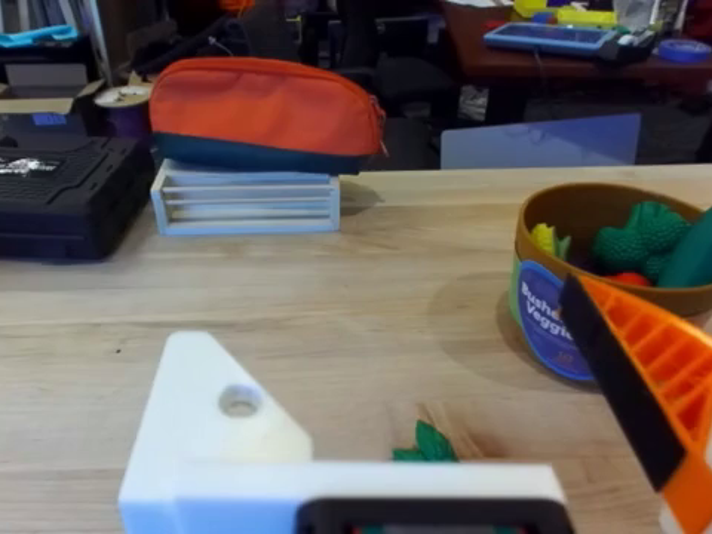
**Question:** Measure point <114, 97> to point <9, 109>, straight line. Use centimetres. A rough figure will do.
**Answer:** 50 centimetres

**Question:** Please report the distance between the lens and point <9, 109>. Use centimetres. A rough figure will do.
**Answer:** 252 centimetres

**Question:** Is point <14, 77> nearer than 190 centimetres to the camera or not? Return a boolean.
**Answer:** False

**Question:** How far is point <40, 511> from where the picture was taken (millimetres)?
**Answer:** 295 millimetres

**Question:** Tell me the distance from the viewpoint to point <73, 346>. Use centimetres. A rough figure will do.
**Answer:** 40 centimetres

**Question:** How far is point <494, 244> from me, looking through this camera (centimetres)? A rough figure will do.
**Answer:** 54 centimetres

